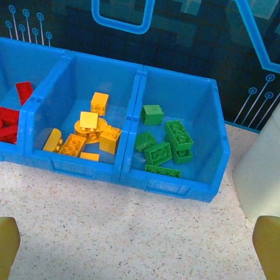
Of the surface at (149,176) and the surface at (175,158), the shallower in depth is the surface at (149,176).
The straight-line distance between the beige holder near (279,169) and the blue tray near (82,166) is 28.5 cm.
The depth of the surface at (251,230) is 39.6 cm.
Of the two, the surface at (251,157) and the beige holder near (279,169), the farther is the surface at (251,157).
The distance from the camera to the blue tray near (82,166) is 36.3 cm.
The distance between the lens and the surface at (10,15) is 56.4 cm.
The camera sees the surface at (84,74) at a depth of 50.6 cm.
